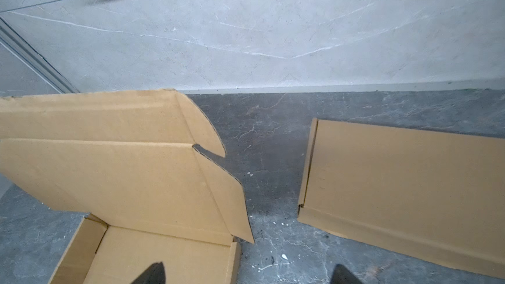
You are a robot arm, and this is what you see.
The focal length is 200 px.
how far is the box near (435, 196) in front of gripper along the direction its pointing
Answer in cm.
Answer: 14.2
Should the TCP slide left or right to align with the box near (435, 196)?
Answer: right
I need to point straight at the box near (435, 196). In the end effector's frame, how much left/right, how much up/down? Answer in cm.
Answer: 24.6 right, 6.5 down
